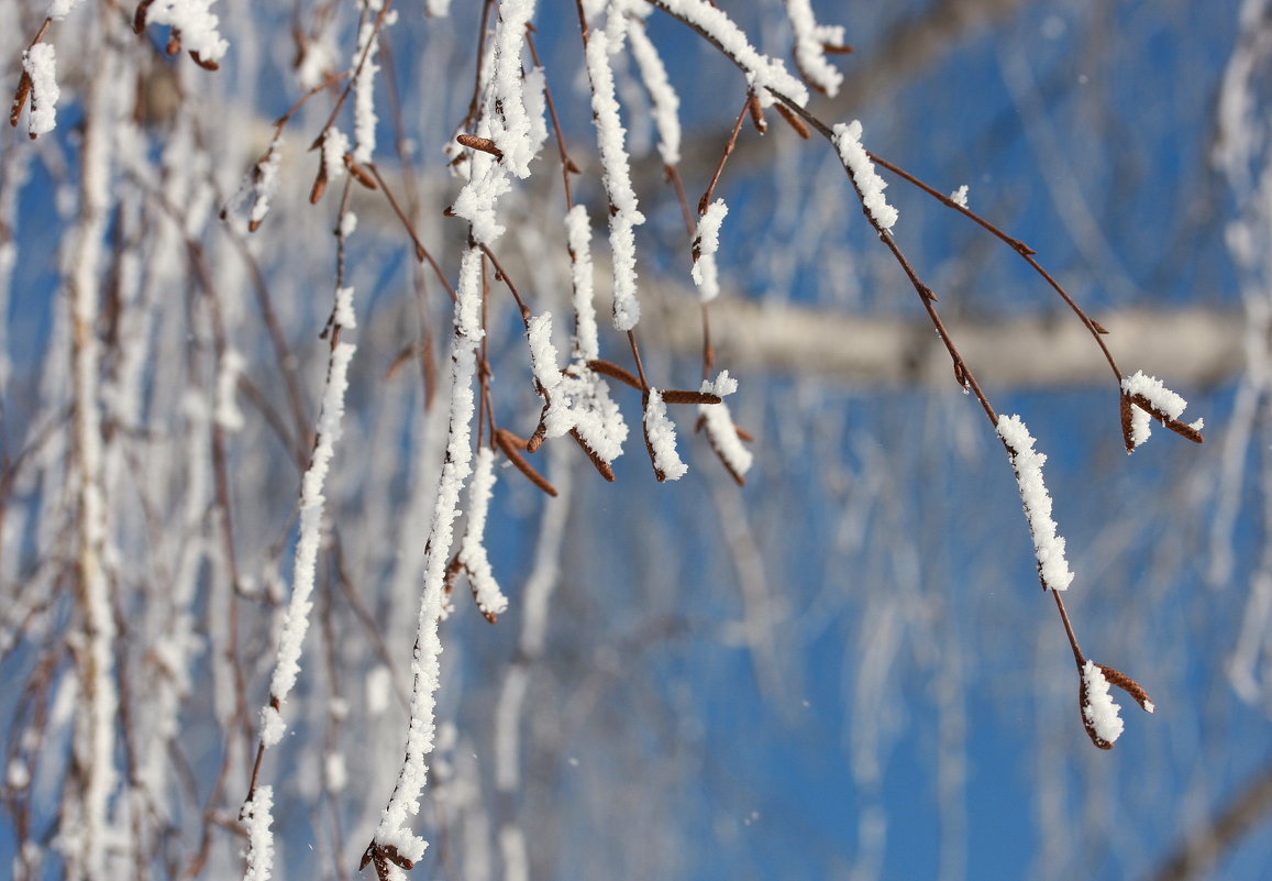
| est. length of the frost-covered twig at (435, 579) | 24.0 cm |
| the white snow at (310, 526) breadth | 0.9 cm |
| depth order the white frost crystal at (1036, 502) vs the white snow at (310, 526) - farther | the white snow |
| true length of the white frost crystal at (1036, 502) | 6.9 cm |
